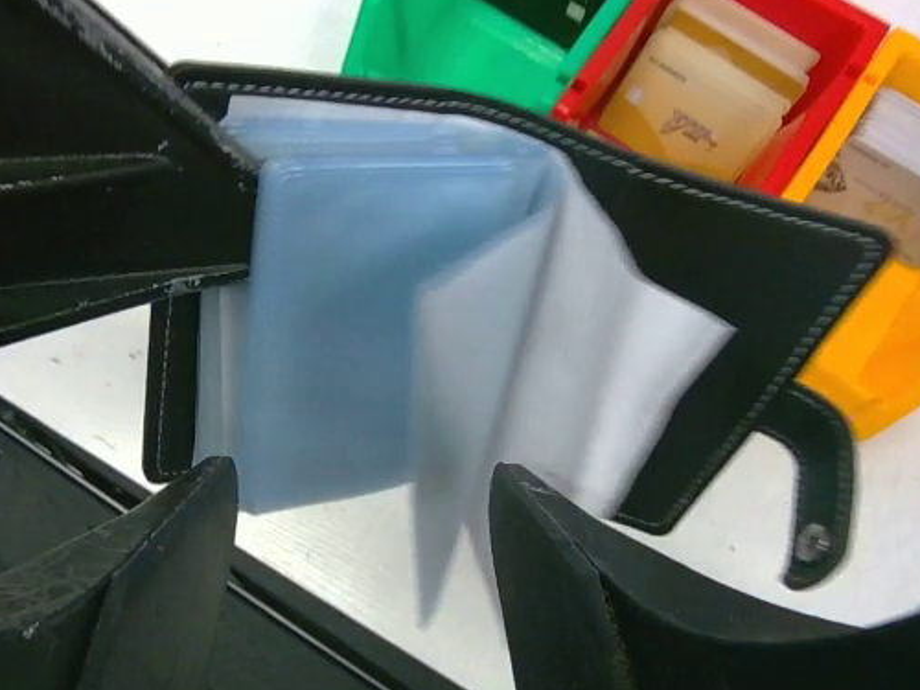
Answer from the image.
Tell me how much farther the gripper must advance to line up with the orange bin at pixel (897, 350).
~192 mm
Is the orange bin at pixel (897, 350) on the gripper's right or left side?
right
